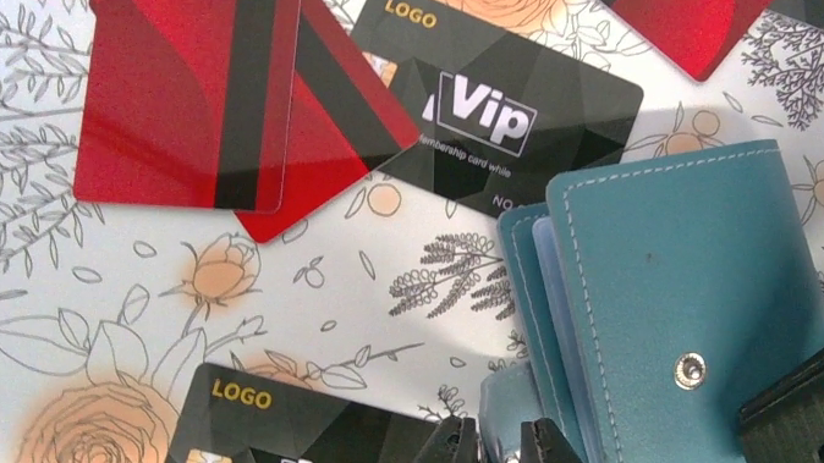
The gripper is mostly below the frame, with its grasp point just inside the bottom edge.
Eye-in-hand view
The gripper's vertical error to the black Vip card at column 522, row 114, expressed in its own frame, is four centimetres up.
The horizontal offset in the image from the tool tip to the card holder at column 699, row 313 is five centimetres to the right.
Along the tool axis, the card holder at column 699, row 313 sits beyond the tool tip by four centimetres.
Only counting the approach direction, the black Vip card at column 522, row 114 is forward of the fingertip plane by eight centimetres.
